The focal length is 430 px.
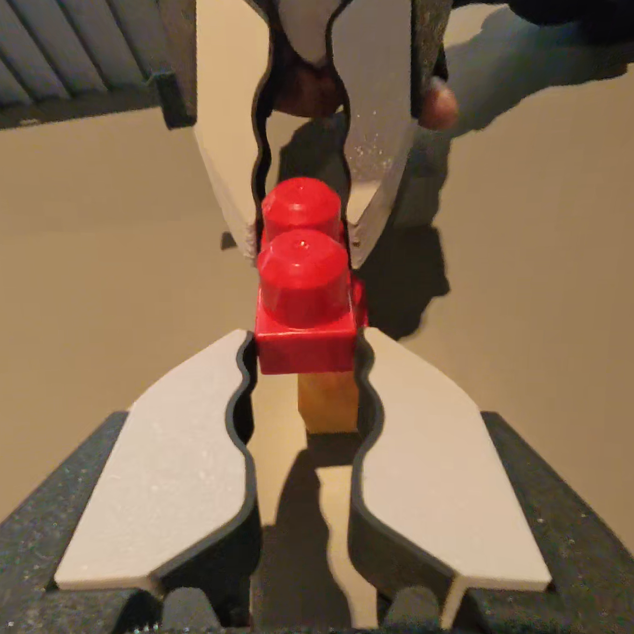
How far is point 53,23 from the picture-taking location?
32.4cm

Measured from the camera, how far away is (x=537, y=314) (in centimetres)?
22.8

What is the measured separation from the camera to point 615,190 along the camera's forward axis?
0.856 feet

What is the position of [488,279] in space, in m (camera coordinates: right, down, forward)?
(0.091, -0.017, 0.242)

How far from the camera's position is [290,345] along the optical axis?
0.132 m

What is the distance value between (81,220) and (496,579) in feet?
1.057

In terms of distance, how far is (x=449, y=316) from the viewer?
0.233 metres

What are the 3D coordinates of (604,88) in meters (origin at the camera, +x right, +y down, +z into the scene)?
(0.179, -0.138, 0.300)

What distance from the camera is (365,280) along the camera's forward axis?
0.251 meters

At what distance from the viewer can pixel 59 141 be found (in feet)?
1.131

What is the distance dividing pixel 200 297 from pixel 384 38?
0.515 ft

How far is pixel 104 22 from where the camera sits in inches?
12.75

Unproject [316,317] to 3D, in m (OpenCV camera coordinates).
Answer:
(-0.001, 0.001, 0.128)

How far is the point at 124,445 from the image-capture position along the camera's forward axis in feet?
0.262
